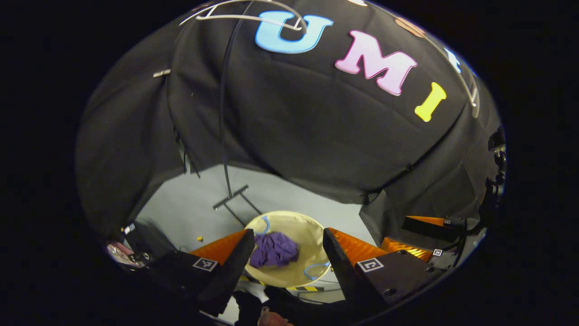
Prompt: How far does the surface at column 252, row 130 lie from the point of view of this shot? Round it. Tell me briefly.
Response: About 27 in.

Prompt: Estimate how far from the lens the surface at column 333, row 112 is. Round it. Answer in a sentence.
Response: It's 23 in away.

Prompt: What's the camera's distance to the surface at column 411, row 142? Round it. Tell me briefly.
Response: Around 22 in.

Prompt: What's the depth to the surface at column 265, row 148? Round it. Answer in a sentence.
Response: Its depth is about 31 in.

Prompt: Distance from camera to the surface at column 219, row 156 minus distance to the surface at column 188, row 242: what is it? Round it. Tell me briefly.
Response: Around 12 in, I think.

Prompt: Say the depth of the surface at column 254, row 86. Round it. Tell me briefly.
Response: Maybe 20 in.

